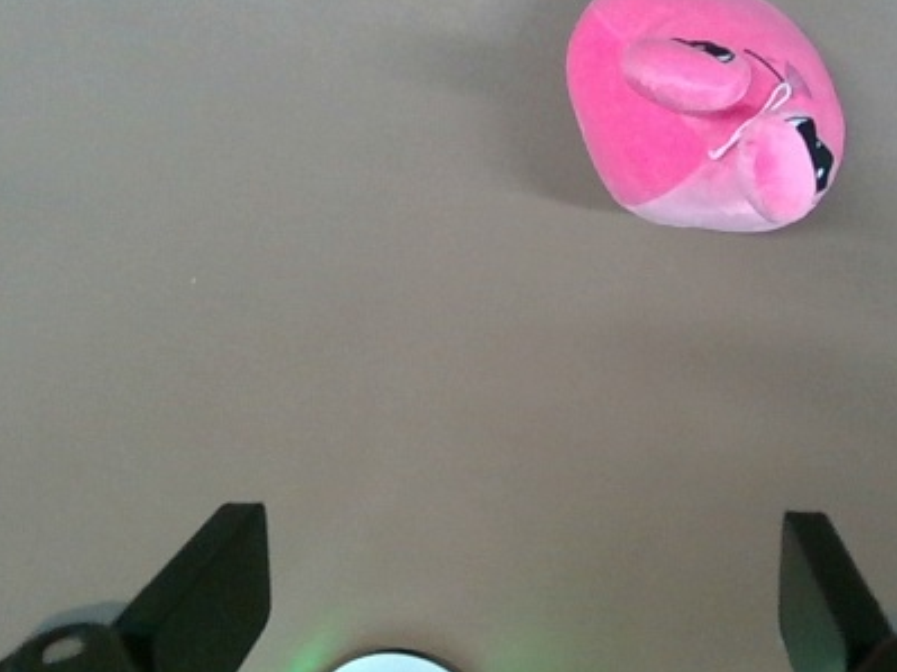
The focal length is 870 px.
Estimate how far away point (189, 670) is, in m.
0.123
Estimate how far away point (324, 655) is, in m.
0.701
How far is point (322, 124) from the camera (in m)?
0.609
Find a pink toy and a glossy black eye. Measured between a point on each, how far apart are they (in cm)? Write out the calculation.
Pink toy: pixel (704, 102), depth ≈ 40.8 cm
Glossy black eye: pixel (801, 124), depth ≈ 42.8 cm
Difference across the image ≈ 5.1 cm
Depth difference = 42.8 - 40.8 = 2.0 cm
Total distance = sqrt(difference across the image^2 + depth difference^2) = sqrt(5.1^2 + 2.0^2) = 5.5 cm
